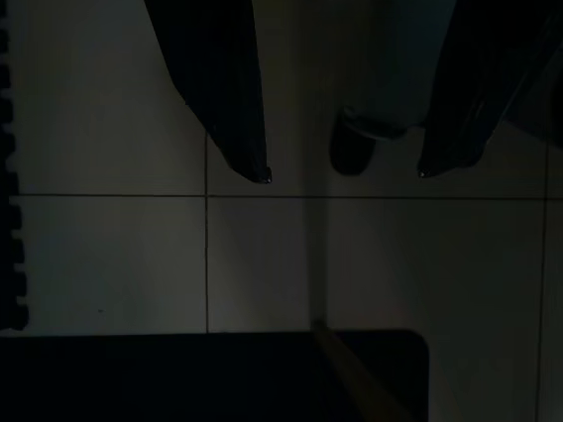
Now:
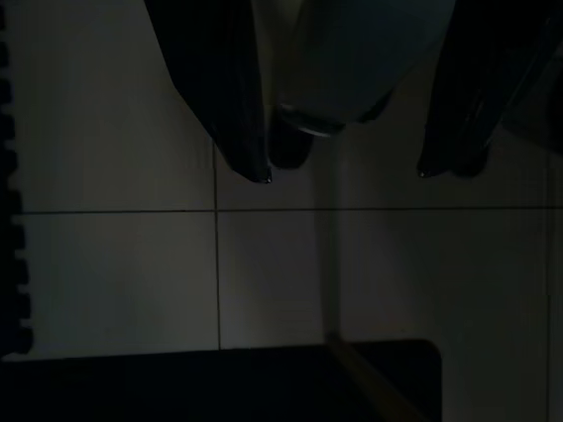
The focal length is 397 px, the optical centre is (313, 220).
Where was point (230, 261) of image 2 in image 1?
[219, 246]
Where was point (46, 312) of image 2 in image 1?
[41, 291]
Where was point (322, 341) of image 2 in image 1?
[308, 328]
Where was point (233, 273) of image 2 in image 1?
[222, 258]
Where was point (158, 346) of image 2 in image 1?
[147, 327]
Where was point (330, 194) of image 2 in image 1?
[320, 182]
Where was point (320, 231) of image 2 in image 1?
[309, 218]
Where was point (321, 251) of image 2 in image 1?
[310, 238]
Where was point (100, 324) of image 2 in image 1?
[92, 304]
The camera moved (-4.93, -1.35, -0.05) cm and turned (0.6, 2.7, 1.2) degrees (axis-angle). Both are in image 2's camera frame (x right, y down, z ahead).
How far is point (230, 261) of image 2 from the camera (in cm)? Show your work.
Match in image 1: (219, 246)
Lens distortion: small
Corrected for the turn = (219, 246) rotated by (-0.6, -2.7, -1.2) degrees = (200, 253)
Shift in x = 200 - 230 = -30 px
Pixels from centre = 200 - 313 = -113 px
Depth = (focal length × move right - pixels from centre × move ahead) / shift = (397 × (-4.93) - (-113) × (-0.05)) / (-30) = (-1957.21 - 5.65) / (-30) = -1962.86 / (-30) = 65.4 cm
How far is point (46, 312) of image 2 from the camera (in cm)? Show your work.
Match in image 1: (41, 291)
Lens distortion: small
Corrected for the turn = (41, 291) rotated by (-0.6, -2.7, -1.2) degrees = (14, 304)
Shift in x = 14 - 46 = -32 px
Pixels from centre = 14 - 313 = -299 px
Depth = (focal length × move right - pixels from centre × move ahead) / shift = (397 × (-4.93) - (-299) × (-0.05)) / (-32) = (-1957.21 - 14.95) / (-32) = -1972.16 / (-32) = 61.6 cm
